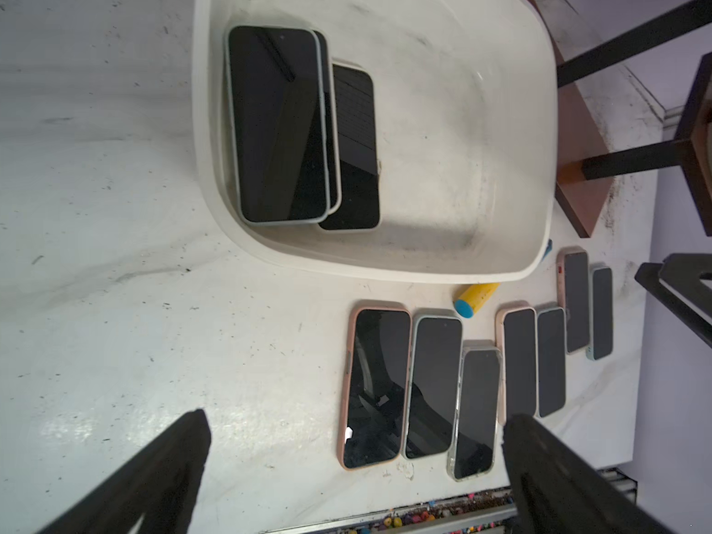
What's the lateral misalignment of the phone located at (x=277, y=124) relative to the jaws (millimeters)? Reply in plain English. The horizontal offset in the image from the tool tip to the phone located at (x=277, y=124) is 67 millimeters to the left.
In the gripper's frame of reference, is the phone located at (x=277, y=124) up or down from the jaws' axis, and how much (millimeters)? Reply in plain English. The TCP, moving up or down in the gripper frame to center on the phone located at (x=277, y=124), needs to go 64 millimeters up.
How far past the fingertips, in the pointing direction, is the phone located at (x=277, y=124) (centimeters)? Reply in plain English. The phone located at (x=277, y=124) lies ahead of the gripper tips, along the gripper axis, by 20.8 centimeters.
